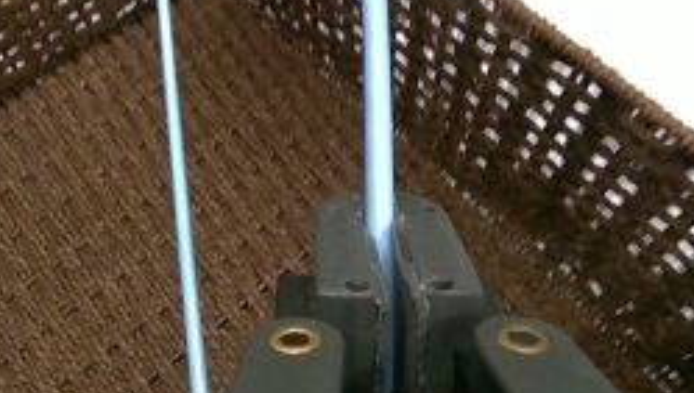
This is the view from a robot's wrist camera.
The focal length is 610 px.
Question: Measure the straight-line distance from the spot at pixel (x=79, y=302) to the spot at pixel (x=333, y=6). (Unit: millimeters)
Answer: 178

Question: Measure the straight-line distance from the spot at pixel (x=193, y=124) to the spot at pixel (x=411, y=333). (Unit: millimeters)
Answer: 250

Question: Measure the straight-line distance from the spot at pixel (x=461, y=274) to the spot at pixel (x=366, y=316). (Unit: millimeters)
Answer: 15

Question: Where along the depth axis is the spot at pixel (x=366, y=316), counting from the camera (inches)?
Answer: 3.1

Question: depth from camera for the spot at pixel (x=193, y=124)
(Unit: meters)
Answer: 0.310

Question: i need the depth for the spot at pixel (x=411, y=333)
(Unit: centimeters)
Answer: 8.4

